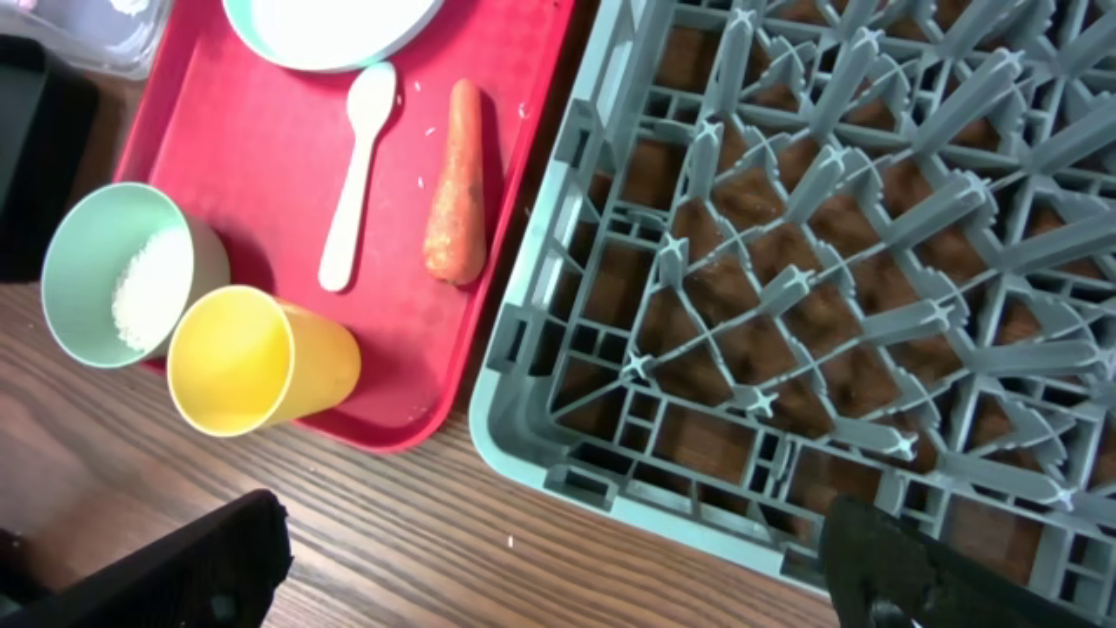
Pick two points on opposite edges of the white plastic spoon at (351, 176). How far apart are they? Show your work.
Actual size ≈ 15.3 cm
Edges: (324, 287), (380, 64)
Size in the image = √((380 - 324)² + (287 - 64)²) = 230 px
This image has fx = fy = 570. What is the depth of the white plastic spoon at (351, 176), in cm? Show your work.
Distance from the camera = focal length · actual size / size in the image = 570 · 15.3 / 230 = 37.9 cm
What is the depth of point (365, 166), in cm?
37.3
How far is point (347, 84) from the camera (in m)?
0.39
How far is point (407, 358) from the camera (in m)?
0.35
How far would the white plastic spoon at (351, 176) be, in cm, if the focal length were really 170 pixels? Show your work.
Distance from the camera = focal length · actual size / size in the image = 170 · 15.3 / 230 = 11.3 cm
